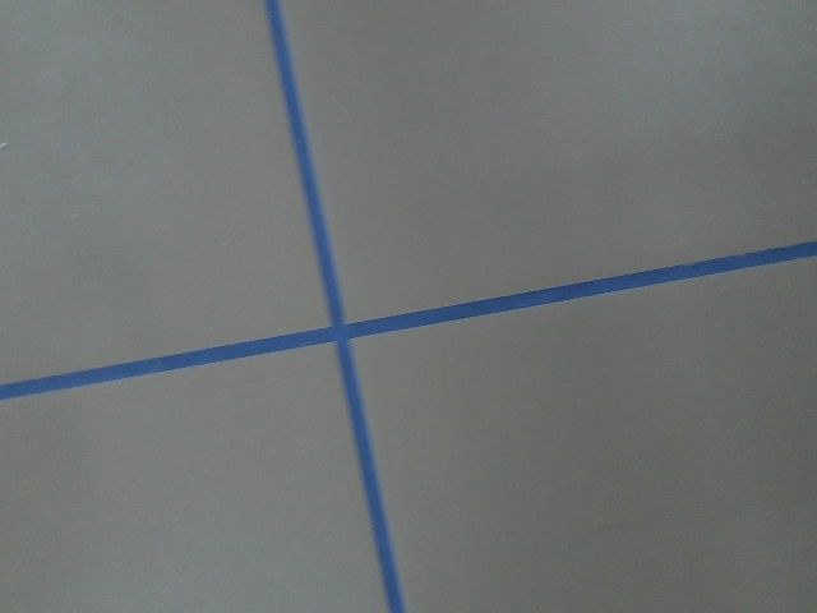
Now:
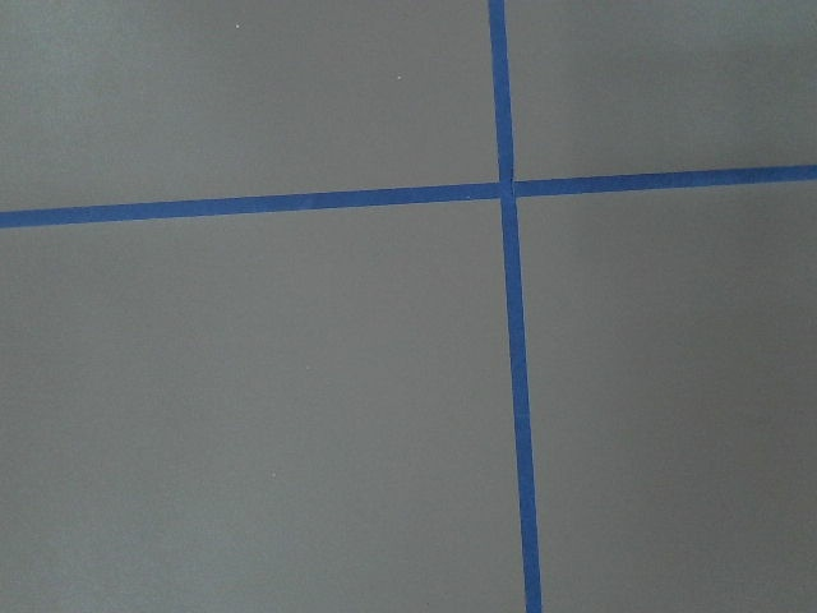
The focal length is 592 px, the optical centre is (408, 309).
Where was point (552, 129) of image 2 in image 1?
[375, 272]
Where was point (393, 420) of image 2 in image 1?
[255, 565]
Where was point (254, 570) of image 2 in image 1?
out of view
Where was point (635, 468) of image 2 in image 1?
[492, 588]
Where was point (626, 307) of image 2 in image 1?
[464, 431]
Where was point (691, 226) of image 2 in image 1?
[517, 348]
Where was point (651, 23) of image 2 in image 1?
[456, 163]
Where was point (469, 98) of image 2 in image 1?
[295, 253]
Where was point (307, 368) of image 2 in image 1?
[169, 522]
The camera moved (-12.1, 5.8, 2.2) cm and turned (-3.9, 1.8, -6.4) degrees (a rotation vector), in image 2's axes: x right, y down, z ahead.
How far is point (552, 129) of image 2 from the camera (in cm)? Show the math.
In image 1: (375, 272)
Lens distortion: small
With the camera's turn undone = (375, 272) rotated by (3.9, -1.8, 6.4) degrees = (363, 227)
Disparity in x = 363 − 552 = -189 px
Pixels from centre = 363 − 408 = -45 px
Depth = (focal length × move right − pixels from centre × move ahead) ÷ disparity = (592 × (-12.1) − (-45) × 2.2) ÷ (-189) = (-7163.2 − (-99)) ÷ (-189) = -7064.2 ÷ (-189) = 37.4 cm
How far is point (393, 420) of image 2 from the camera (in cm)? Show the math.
In image 1: (255, 565)
Lens distortion: small
With the camera's turn undone = (255, 565) rotated by (3.9, -1.8, 6.4) degrees = (214, 502)
Disparity in x = 214 − 393 = -179 px
Pixels from centre = 214 − 408 = -194 px
Depth = (focal length × move right − pixels from centre × move ahead) ÷ disparity = (592 × (-12.1) − (-194) × 2.2) ÷ (-179) = (-7163.2 − (-426.8)) ÷ (-179) = -6736.4 ÷ (-179) = 37.6 cm
